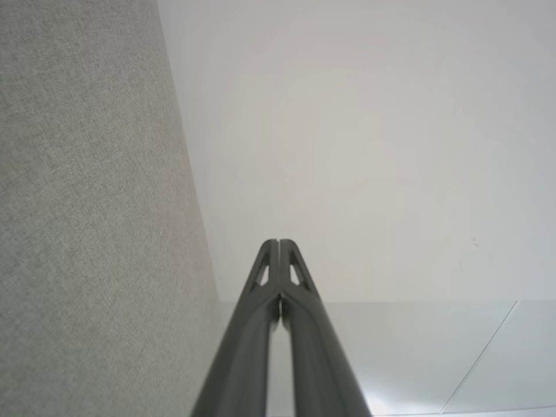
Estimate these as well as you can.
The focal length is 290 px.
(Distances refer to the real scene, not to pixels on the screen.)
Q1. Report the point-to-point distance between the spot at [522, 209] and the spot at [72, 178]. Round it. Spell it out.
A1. seventy-six centimetres

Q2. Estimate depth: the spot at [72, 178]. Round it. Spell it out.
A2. eighteen centimetres

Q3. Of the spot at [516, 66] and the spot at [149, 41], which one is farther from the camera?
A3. the spot at [516, 66]

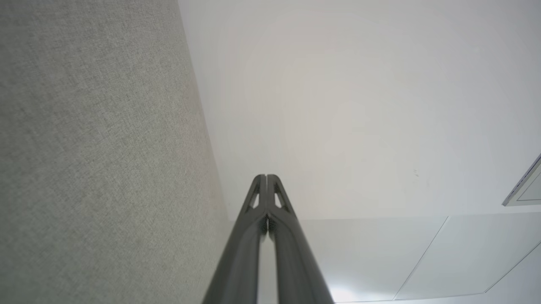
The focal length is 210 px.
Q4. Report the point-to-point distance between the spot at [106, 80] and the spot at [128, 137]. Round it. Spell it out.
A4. five centimetres

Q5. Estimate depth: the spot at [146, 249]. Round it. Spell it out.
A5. twenty-one centimetres

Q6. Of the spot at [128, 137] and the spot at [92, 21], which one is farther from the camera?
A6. the spot at [128, 137]

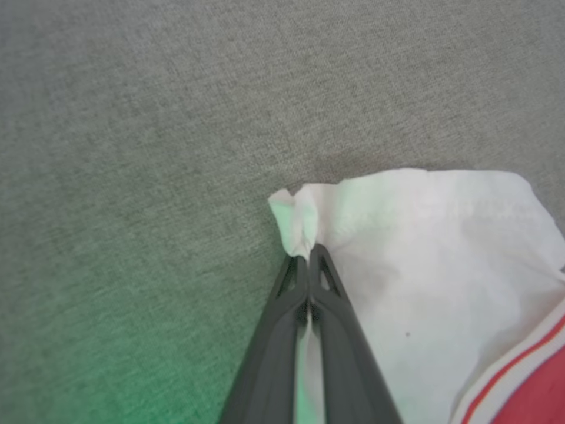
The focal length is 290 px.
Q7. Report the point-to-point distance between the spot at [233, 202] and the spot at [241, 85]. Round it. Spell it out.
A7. five centimetres

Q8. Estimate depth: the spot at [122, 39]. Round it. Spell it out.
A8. twelve centimetres

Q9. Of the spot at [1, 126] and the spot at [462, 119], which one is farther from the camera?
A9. the spot at [462, 119]

